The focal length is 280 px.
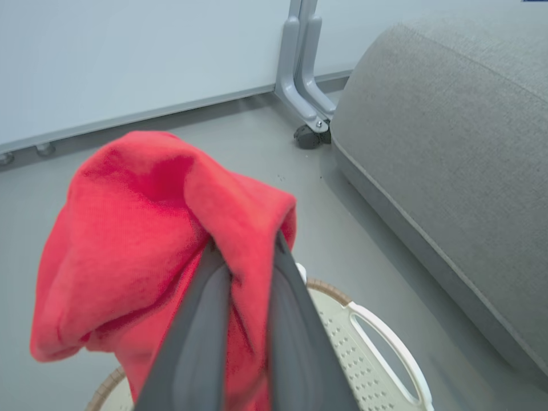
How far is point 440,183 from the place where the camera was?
398mm

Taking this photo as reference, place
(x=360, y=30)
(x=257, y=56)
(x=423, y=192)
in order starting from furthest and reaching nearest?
1. (x=360, y=30)
2. (x=257, y=56)
3. (x=423, y=192)

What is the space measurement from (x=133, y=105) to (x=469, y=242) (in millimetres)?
640

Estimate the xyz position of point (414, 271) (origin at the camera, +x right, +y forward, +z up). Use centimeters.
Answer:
(25.5, 54.6, -12.0)

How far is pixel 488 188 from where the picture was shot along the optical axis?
35.0 cm

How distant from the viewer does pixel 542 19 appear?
396 mm

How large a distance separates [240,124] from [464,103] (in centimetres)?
50.0

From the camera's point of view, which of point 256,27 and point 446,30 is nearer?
point 446,30

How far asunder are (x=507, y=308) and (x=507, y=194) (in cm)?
14.7

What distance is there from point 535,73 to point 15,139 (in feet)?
2.661

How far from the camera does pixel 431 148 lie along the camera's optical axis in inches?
15.53

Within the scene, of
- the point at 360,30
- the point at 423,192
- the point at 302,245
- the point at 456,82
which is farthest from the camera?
the point at 360,30

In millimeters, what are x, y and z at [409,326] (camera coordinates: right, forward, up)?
(216, 480, -196)

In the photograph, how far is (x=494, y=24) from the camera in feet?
1.240

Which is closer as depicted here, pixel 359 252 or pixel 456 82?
pixel 456 82

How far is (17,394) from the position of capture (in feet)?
1.066

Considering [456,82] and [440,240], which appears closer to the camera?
[456,82]

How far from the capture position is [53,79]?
44.3cm

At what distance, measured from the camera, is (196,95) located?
632 millimetres

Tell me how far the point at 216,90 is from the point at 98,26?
279 mm

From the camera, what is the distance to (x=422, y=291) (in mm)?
522

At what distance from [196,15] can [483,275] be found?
628 mm

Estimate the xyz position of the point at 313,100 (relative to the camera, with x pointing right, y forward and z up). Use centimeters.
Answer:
(10.2, 73.2, 27.2)
